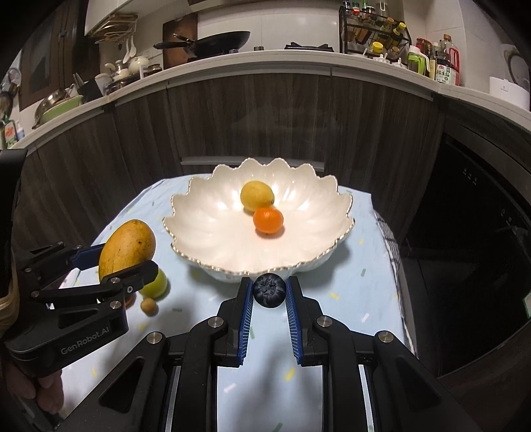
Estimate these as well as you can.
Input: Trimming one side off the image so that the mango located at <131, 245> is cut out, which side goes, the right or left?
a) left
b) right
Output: a
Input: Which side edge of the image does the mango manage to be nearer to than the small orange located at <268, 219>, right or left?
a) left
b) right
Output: a
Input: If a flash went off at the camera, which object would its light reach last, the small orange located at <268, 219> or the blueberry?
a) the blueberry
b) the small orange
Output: b
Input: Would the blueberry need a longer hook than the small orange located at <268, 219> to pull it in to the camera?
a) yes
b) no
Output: b
